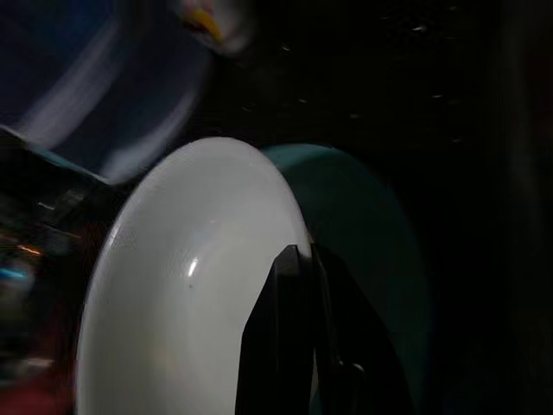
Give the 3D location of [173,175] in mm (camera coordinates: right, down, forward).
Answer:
(-48, -11, 165)

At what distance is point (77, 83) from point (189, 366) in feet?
0.991

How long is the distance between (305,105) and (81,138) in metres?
0.257

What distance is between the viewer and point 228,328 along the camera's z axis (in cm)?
16.2

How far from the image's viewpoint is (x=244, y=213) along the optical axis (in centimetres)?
16.2

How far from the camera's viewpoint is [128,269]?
18.0 cm

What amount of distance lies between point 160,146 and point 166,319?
10.29 inches

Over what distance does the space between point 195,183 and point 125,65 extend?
0.257 metres

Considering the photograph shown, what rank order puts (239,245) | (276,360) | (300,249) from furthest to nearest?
(239,245)
(300,249)
(276,360)

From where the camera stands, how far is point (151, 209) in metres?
0.175

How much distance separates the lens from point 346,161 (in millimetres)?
223

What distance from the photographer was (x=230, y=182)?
0.154 meters

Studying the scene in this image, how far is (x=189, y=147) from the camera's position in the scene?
15.0 cm

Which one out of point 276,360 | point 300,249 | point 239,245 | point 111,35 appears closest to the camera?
point 276,360

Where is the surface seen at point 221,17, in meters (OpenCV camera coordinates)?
(-0.054, -0.187, 0.359)

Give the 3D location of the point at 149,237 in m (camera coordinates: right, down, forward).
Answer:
(-0.065, 0.020, 0.181)

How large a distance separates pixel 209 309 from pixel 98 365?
5.7 centimetres

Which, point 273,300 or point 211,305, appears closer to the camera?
point 273,300

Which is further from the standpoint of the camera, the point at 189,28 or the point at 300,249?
the point at 189,28

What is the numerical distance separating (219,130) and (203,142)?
0.214 metres

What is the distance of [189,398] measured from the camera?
0.158 meters

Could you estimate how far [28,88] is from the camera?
34.5 cm

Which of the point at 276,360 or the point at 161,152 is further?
the point at 161,152
